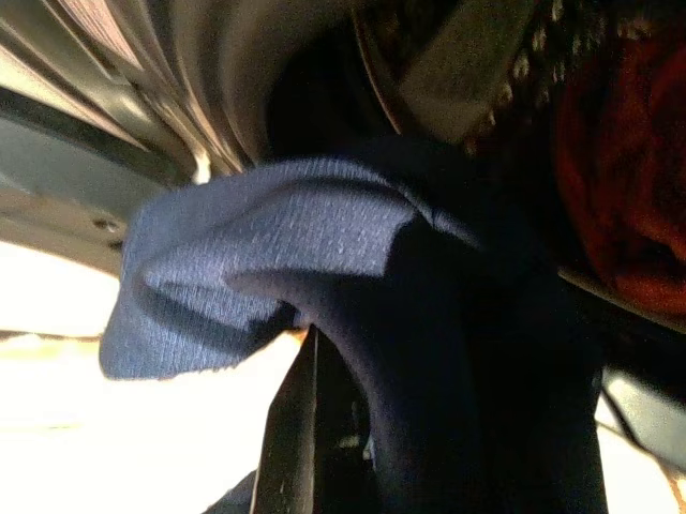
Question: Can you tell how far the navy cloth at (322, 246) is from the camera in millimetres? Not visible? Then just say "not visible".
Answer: roughly 79 mm

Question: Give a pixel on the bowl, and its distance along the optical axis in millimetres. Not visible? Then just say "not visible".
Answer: not visible

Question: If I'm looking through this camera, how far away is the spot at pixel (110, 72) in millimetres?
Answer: roughly 137 mm

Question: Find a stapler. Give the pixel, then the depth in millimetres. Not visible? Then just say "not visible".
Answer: not visible

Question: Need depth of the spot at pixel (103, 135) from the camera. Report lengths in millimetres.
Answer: roughly 156 mm

